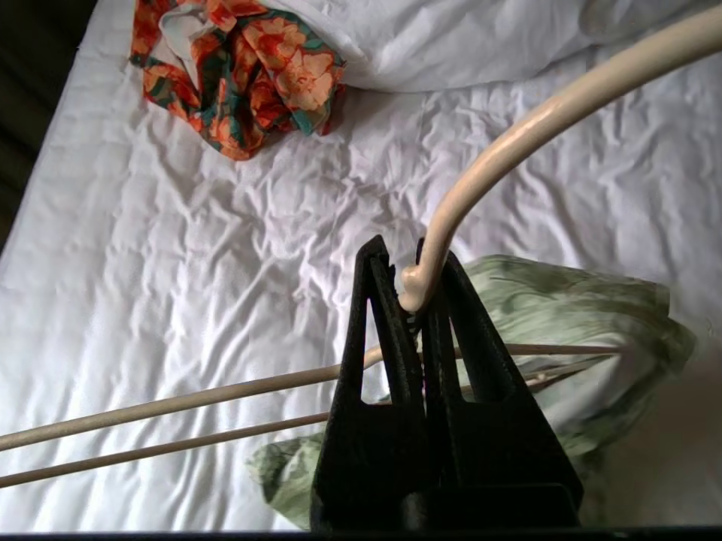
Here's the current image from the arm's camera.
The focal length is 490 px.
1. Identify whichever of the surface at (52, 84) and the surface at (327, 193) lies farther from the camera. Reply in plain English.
The surface at (52, 84), it's more distant.
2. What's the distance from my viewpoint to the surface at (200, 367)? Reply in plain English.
The surface at (200, 367) sits about 0.668 meters away.
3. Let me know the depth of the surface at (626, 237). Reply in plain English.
About 0.622 meters from the camera.
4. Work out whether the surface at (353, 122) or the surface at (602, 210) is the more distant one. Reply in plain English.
The surface at (353, 122) is farther.
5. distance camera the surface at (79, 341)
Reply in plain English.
It's roughly 0.714 meters from the lens.
